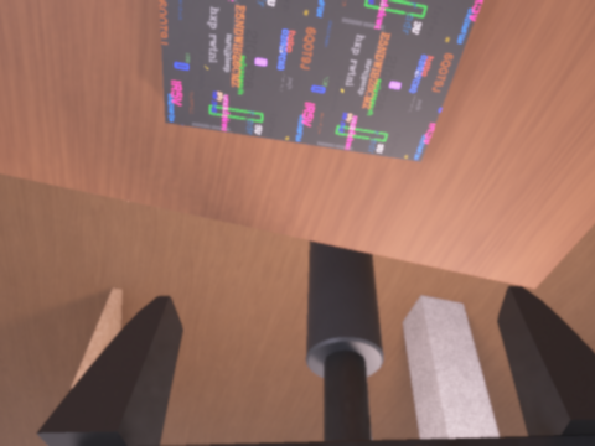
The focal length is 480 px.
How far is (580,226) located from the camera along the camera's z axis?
1.394 feet

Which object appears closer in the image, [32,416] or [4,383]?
[4,383]

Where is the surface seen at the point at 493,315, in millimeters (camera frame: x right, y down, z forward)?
(732, 344, 1750)

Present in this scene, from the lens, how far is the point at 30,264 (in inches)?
64.79

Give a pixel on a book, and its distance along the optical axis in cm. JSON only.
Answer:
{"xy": [315, 68], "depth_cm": 32.0}

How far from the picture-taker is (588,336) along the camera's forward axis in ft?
5.973

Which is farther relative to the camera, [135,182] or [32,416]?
[32,416]

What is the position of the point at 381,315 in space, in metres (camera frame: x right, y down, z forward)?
(0.311, 0.342, 1.770)

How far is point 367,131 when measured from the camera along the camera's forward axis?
1.150 feet

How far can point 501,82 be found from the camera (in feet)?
1.105

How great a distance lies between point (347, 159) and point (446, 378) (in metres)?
1.258

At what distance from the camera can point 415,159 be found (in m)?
0.365

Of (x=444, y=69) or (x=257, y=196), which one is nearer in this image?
(x=444, y=69)

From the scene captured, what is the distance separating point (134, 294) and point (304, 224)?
1438mm

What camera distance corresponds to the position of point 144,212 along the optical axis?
4.829 ft

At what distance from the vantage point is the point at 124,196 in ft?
1.388

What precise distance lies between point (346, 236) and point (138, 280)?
1.381 meters

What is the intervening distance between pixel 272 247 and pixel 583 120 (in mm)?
1243
